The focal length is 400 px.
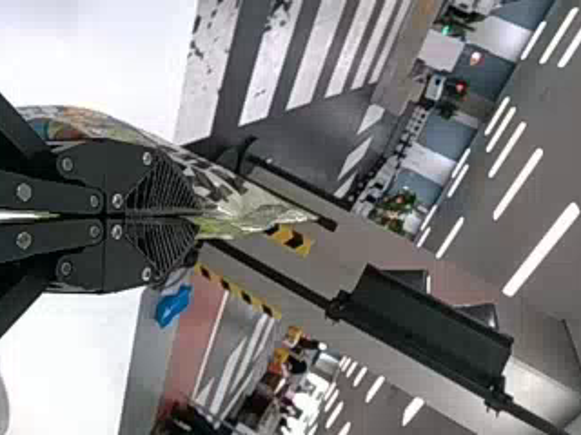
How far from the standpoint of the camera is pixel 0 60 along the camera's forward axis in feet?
1.320

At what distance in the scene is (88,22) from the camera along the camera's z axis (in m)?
0.462

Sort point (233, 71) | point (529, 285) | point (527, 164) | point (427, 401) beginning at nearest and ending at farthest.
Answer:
1. point (233, 71)
2. point (427, 401)
3. point (529, 285)
4. point (527, 164)

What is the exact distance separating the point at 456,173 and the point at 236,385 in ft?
31.604

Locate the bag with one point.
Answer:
(246, 211)

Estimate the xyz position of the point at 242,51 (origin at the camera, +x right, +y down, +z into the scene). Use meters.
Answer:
(-0.268, -0.942, 2.243)

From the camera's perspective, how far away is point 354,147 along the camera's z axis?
7.185 m

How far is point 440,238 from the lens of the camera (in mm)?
9561

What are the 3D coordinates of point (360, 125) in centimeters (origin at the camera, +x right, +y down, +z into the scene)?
(119.3, -155.8, 660.9)

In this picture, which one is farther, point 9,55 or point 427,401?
point 427,401

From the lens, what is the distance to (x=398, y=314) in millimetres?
1730

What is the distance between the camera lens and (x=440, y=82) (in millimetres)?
12459

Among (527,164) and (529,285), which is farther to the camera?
(527,164)

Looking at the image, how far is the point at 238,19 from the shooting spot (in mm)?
2056

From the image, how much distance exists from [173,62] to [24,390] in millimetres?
653

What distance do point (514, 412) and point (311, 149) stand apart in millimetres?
3539

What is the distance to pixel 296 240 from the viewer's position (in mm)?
2636

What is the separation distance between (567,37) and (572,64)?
6.677 feet
